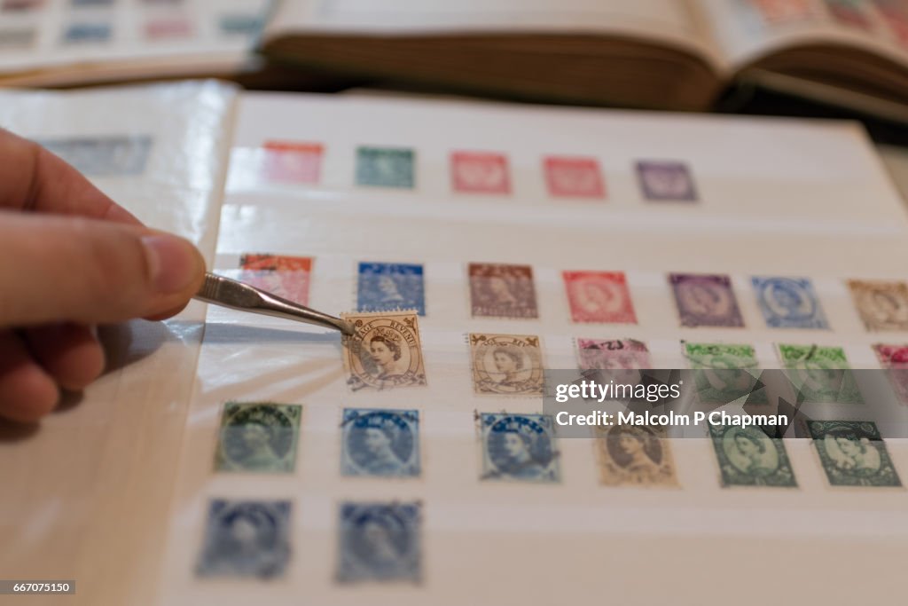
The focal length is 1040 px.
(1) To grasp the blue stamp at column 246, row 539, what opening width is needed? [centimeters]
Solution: 1.9 cm
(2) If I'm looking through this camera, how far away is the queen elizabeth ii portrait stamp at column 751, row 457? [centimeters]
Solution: 27.2 cm
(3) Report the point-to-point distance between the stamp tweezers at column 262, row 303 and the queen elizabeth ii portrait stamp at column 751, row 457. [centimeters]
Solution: 13.4 cm
